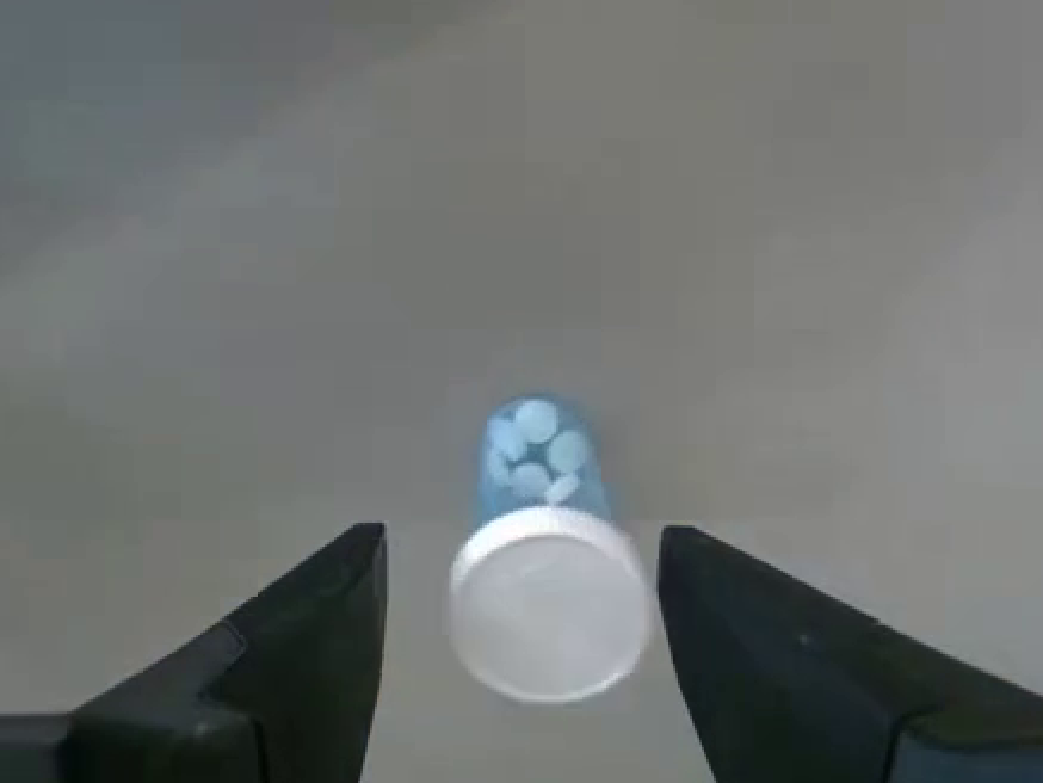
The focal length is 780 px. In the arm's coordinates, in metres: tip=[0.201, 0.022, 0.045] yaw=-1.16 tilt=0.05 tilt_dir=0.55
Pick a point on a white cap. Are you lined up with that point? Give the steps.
White cap: pixel (550, 607)
Spot straight below the gripper: (526, 557)
Error right in the picture: about 0.002 m
Error up in the picture: about 0.001 m
Picture right, in the arm's axes = (cos(yaw), sin(yaw)) = (cos(-1.16), sin(-1.16)) = (0.399, -0.917)
Picture up, in the arm's axes = (-sin(yaw), cos(yaw)) = (0.917, 0.399)
Move = error right * picture right + error up * picture up = 0.002 * (0.399, -0.917) + 0.001 * (0.917, 0.399) = (0.002, -0.001) m
New position = tip + move = (0.201, 0.022) + (0.002, -0.001) = (0.203, 0.021) m
Distance to move = sqrt(0.002^2 + (-0.001)^2) = 0.002 m
Lined up (within 0.02 m)? 0.002 < 0.02, so yes
